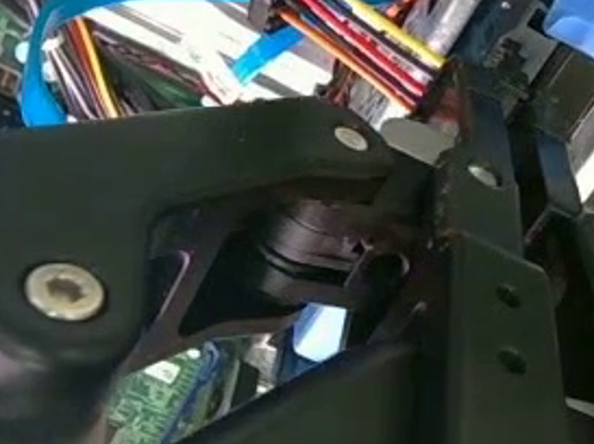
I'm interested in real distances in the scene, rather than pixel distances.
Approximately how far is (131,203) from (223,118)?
0.022 meters

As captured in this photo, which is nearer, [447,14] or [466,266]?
[466,266]

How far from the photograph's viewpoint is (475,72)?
14.6 cm

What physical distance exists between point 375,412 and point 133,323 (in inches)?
0.90

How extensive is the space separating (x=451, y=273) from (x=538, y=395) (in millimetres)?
17

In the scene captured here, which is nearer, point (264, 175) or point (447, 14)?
point (264, 175)

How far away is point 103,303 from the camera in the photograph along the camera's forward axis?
0.244 ft

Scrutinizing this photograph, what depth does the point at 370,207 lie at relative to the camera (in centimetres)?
11.2

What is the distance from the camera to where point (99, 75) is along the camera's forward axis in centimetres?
26.4

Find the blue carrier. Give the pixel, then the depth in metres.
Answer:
[588, 25], 0.141 metres

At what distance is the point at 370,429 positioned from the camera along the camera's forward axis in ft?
0.254

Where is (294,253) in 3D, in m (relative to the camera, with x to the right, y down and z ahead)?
(0.000, 0.004, 0.112)

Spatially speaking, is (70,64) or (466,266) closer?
(466,266)

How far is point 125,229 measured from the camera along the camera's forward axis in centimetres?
8.2

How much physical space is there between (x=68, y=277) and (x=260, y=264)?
4.0 cm

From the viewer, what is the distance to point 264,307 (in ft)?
0.374

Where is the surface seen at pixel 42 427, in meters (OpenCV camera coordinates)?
(-0.020, 0.016, 0.074)

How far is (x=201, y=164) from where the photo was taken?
0.095m
